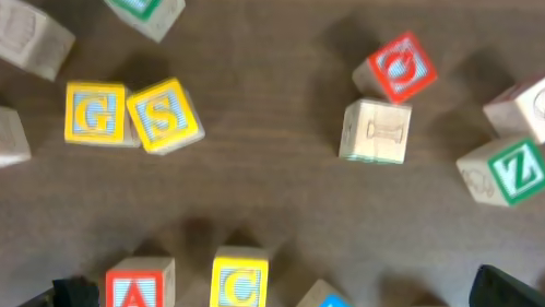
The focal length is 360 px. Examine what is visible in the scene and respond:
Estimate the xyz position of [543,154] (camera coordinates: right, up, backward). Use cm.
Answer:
(17.8, -0.1, -23.1)

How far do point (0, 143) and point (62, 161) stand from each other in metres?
0.033

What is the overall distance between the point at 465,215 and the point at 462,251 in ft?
0.077

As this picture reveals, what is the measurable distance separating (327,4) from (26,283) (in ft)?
0.833

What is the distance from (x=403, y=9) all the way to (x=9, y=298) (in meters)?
0.305

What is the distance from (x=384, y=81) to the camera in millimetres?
196

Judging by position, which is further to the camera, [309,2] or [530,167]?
[309,2]

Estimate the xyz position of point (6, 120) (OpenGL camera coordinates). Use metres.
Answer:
(-0.152, 0.019, -0.201)

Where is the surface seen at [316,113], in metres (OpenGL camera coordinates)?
(0.027, 0.025, -0.225)

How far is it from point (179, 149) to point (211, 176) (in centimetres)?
2.6

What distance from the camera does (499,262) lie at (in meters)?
0.227

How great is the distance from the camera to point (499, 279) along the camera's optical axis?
7.8 cm

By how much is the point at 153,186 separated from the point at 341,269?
0.128 metres

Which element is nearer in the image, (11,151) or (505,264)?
(11,151)

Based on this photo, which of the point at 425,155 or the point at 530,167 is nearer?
the point at 530,167

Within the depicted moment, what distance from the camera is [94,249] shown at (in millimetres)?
214

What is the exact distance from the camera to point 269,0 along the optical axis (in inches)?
8.93

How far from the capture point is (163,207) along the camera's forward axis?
0.218 meters

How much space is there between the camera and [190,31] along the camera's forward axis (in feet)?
0.733

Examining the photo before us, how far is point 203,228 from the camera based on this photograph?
0.218 meters

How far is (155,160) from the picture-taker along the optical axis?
0.219 meters
